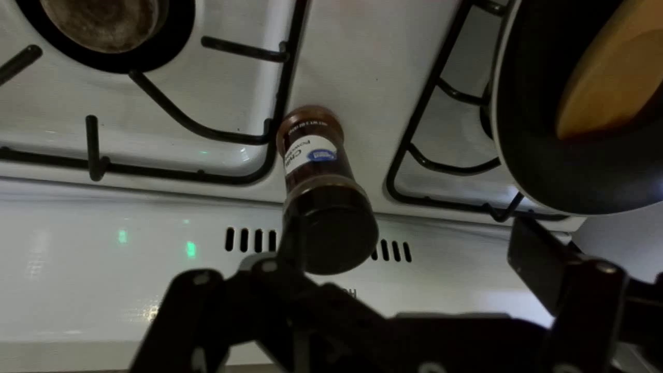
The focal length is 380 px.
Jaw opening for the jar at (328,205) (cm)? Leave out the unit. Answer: 3.8
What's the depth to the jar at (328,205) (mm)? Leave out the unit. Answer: 185
